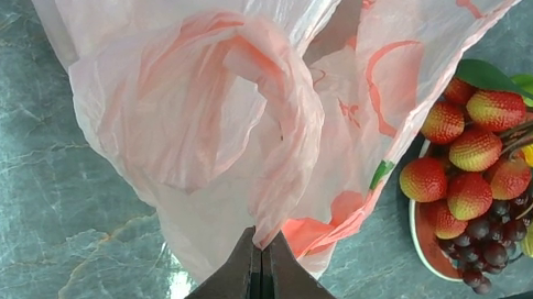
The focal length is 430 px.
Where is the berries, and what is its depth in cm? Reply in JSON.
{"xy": [470, 164], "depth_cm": 35.3}
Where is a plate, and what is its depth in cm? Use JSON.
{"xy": [421, 241], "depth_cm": 41.8}
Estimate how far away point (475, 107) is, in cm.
33.2
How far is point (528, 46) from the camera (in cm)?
47.7
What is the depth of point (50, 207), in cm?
27.5
